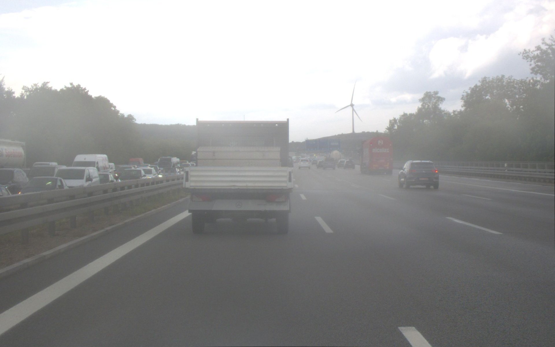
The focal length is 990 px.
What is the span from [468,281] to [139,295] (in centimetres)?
408

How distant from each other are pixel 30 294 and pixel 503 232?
478 inches

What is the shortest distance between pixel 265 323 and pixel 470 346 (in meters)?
2.08

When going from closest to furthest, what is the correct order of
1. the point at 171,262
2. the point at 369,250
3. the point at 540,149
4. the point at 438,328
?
the point at 438,328 → the point at 171,262 → the point at 369,250 → the point at 540,149

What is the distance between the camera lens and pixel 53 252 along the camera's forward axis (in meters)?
15.3

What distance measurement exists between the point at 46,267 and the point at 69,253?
6.16ft

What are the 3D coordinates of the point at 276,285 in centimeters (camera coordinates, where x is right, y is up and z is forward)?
(1, -138, 1194)

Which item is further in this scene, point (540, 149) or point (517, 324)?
point (540, 149)

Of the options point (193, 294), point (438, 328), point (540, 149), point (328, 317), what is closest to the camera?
point (438, 328)

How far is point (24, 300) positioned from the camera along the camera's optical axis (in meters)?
10.5

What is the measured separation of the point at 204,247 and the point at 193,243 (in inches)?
17.9

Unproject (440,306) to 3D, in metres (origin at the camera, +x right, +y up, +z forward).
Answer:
(1.69, -1.39, 10.20)

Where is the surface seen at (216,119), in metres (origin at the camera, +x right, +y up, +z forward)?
(-1.19, 1.00, 19.99)

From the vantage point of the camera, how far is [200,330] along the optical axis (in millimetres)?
8785

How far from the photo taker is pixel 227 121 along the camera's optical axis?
20.1m

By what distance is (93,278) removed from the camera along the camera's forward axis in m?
12.5

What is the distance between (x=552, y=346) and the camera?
8000mm

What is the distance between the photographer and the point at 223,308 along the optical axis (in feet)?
33.0

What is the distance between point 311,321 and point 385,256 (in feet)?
21.2

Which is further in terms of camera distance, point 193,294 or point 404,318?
point 193,294

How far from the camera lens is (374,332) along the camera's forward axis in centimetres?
866

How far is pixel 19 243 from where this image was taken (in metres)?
17.2
